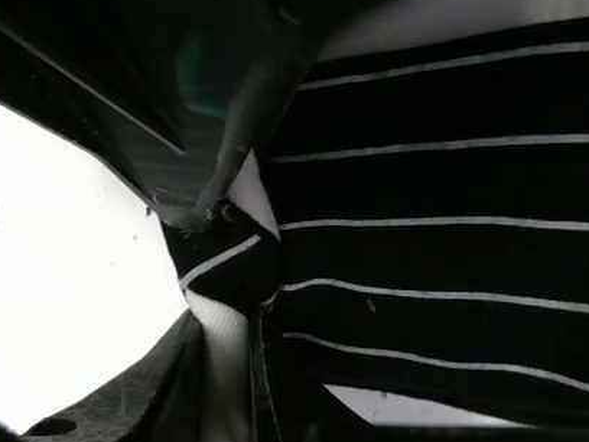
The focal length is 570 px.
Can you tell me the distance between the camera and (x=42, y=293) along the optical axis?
18.6 cm

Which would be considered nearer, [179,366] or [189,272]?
[179,366]

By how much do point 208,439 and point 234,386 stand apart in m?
0.016

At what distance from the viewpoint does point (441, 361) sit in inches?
5.34

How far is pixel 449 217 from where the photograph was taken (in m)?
0.130

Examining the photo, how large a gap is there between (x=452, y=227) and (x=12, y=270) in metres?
0.146

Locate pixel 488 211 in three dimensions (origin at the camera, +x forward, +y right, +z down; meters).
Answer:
(0.127, 0.042, -0.002)

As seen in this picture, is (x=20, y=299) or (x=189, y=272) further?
(x=20, y=299)

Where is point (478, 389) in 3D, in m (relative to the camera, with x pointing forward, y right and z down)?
(0.133, 0.043, 0.039)

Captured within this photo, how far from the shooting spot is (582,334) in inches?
4.93

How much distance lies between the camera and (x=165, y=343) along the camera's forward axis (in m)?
0.115

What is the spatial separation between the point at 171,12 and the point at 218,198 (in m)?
0.045

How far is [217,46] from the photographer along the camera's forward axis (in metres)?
0.073

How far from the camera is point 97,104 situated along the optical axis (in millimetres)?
96

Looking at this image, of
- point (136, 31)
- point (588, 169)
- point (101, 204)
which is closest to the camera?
point (136, 31)

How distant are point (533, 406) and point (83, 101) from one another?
0.378 ft

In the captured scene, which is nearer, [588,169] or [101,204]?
[588,169]

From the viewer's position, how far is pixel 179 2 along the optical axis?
0.069m

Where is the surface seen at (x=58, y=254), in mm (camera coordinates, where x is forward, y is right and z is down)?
(179, -77, 11)

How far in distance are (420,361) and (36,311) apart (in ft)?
0.428

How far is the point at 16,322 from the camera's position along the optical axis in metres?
0.194

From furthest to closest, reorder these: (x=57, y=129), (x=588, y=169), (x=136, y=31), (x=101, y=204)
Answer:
(x=101, y=204)
(x=588, y=169)
(x=57, y=129)
(x=136, y=31)

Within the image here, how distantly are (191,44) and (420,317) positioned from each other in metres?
0.087
